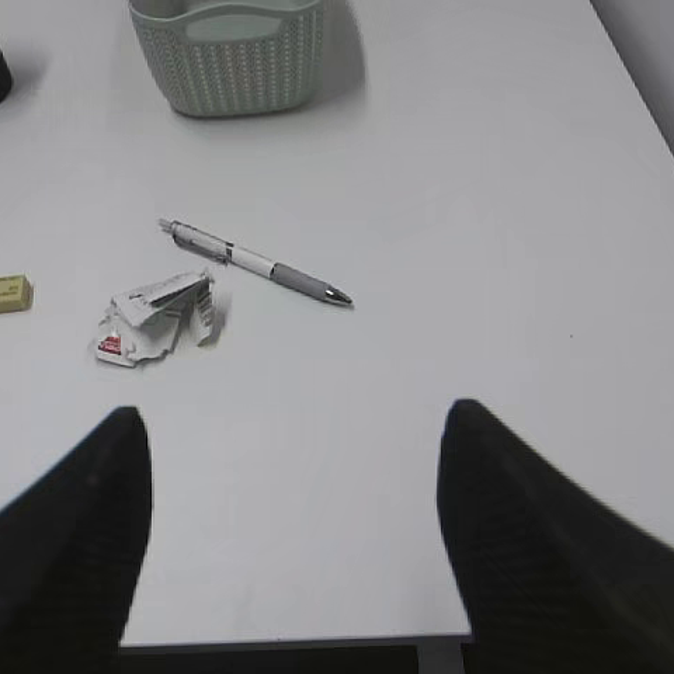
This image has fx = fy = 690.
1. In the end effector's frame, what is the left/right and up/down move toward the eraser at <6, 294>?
6.8 in to the left, then 3.7 in down
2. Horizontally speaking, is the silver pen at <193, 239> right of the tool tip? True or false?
false
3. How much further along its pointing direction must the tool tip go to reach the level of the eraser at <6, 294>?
11.7 in
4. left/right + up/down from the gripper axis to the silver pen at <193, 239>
2.4 in to the left, then 2.8 in down
